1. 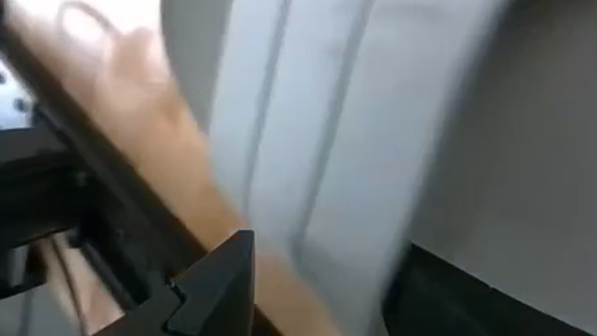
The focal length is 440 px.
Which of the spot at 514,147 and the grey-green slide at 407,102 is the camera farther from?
the spot at 514,147
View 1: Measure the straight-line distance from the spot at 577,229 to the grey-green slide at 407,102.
3.3 inches
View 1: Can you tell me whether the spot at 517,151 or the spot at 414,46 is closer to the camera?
the spot at 414,46
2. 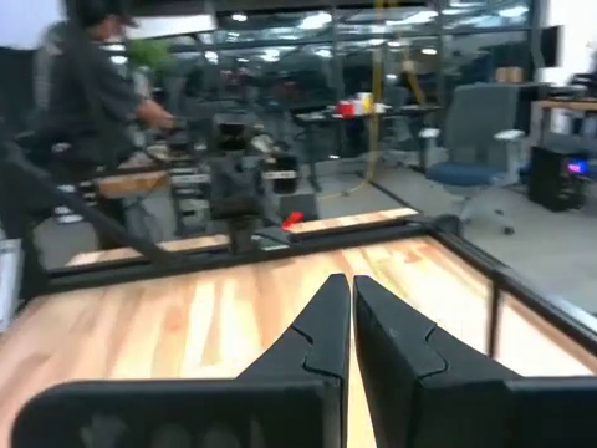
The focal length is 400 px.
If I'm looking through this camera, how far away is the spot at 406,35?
173.8 inches
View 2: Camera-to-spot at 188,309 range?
24.5 inches
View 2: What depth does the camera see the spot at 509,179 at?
112.5 inches
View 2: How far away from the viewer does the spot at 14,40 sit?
127.3 inches
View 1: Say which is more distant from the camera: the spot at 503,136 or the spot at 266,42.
the spot at 503,136
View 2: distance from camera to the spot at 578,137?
133.4 inches
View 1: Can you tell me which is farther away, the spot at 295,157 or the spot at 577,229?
the spot at 577,229
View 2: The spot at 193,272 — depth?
29.3 inches
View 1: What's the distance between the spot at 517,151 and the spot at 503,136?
0.2 inches
